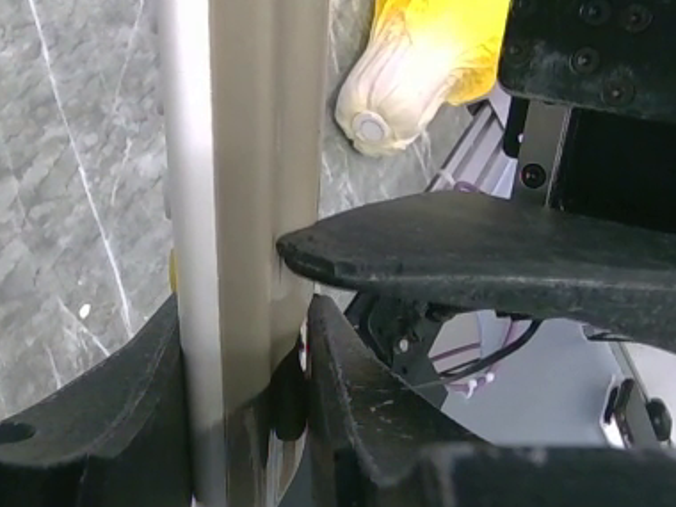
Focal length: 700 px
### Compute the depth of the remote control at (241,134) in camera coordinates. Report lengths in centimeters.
approximately 8.4 cm

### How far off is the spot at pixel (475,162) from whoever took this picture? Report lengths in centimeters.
approximately 75.2 cm

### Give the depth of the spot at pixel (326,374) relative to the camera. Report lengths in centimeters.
approximately 10.1 cm

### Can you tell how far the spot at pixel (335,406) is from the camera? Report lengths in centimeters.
approximately 9.0 cm

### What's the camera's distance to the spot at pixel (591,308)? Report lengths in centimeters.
approximately 10.8 cm

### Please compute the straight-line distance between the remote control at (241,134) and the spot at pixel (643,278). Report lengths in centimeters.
approximately 6.6 cm

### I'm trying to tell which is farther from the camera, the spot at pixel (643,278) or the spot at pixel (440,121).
the spot at pixel (440,121)

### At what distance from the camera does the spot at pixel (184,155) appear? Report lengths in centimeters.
approximately 8.4 cm

